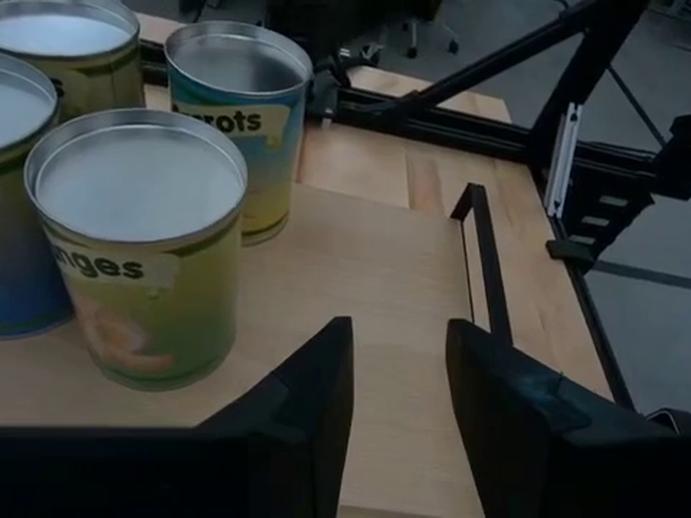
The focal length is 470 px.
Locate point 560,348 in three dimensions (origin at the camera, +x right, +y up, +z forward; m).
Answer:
(0.224, -0.093, 0.471)

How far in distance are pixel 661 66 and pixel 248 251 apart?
4.225m

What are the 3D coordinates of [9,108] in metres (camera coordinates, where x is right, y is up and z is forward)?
(-0.117, 0.053, 0.167)

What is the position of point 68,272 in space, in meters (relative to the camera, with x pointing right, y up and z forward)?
(-0.092, -0.005, 0.159)

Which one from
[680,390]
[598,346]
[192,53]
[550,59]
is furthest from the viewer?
[550,59]

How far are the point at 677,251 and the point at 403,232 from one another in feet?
7.279

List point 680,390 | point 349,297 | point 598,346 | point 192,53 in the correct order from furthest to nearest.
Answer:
point 680,390 → point 598,346 → point 349,297 → point 192,53

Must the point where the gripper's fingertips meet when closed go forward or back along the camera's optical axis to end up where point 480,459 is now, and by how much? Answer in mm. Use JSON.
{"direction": "back", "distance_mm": 24}

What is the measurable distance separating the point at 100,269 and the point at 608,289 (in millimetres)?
1936

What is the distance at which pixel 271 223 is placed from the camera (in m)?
0.278

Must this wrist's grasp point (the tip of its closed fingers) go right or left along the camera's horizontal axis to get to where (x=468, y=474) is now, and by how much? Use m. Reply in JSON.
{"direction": "right", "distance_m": 0.043}

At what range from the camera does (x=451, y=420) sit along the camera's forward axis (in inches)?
9.18

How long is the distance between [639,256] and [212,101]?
2159mm

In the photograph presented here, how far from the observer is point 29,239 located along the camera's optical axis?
0.594 ft

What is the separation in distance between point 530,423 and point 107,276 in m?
0.135

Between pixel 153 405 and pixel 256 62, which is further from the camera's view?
pixel 256 62

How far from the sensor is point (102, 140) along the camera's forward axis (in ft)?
0.552

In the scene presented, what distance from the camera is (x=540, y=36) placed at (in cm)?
58.8

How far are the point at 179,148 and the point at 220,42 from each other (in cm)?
10.3

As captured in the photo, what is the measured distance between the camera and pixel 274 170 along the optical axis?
245 mm

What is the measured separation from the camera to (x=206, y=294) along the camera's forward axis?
0.173 m

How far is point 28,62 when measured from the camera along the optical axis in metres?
0.189

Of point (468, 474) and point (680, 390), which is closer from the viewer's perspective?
point (468, 474)

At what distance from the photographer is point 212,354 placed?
21.0cm

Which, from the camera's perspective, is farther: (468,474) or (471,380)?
(468,474)

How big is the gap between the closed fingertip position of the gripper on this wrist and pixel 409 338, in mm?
157

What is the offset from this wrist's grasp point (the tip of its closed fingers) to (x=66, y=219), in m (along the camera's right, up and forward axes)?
(-0.099, 0.032, 0.034)
